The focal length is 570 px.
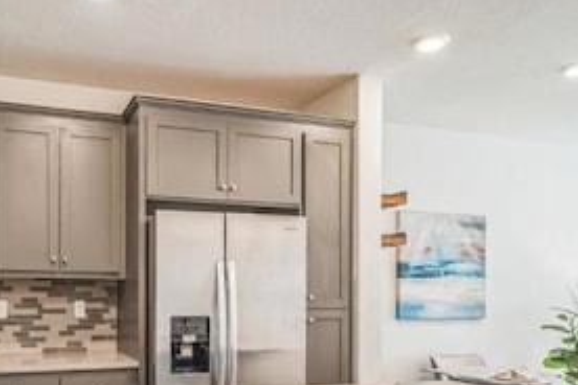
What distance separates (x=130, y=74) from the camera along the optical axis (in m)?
3.54

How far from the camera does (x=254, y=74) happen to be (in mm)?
3723

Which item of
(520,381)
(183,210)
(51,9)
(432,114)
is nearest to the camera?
(51,9)

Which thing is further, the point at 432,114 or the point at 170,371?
the point at 432,114

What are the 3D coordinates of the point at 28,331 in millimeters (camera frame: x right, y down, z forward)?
(-1607, 844, 3202)

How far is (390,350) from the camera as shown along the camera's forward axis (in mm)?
4761

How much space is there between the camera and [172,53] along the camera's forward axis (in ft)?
10.8

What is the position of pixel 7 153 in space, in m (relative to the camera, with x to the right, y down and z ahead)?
(-1.58, -0.22, 3.05)

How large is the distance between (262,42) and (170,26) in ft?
1.75

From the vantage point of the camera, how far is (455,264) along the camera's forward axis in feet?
16.7

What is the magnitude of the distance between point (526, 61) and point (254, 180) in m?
1.77

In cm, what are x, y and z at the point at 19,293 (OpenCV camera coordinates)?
(-166, 61, 322)

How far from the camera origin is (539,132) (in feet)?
18.2

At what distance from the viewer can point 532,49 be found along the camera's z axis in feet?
12.1

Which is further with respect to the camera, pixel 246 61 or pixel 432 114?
pixel 432 114

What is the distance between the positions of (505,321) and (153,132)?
3685mm

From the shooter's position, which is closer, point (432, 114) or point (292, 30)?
point (292, 30)

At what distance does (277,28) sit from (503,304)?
345cm

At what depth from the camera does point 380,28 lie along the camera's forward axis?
10.5 feet

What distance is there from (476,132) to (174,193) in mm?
3211

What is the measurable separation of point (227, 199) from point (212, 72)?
2.71 ft

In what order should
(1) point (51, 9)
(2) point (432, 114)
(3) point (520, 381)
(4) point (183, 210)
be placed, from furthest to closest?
1. (2) point (432, 114)
2. (3) point (520, 381)
3. (4) point (183, 210)
4. (1) point (51, 9)

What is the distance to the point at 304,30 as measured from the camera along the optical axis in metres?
3.16
